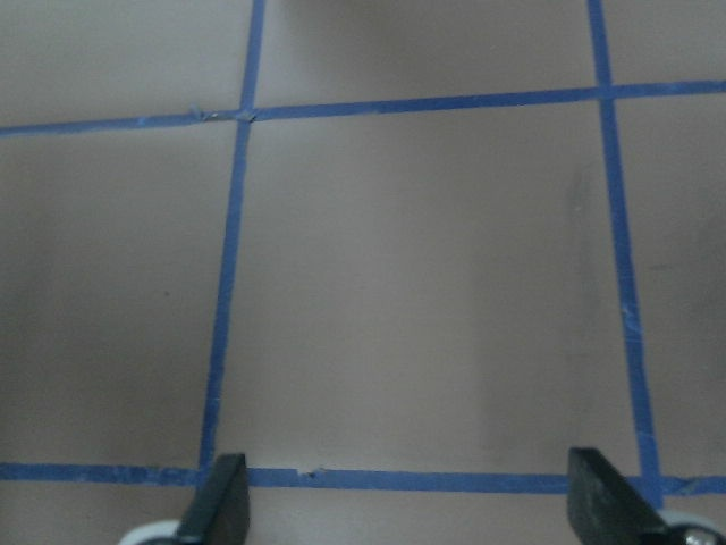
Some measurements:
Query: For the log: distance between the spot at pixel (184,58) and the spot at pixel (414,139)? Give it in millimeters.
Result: 188 mm.
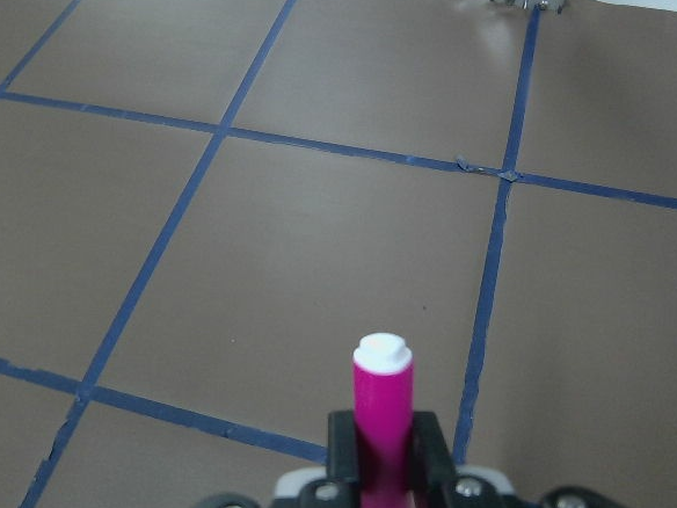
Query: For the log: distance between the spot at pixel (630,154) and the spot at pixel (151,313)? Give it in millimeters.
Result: 386 mm.
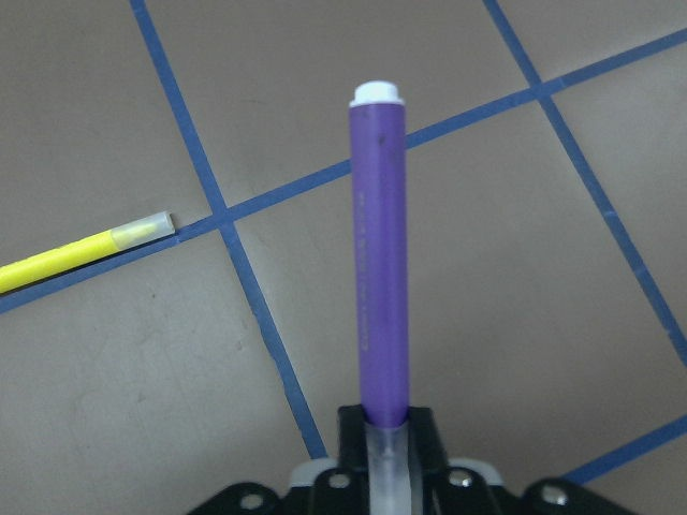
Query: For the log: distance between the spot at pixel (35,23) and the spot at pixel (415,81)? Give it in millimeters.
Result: 300 mm.
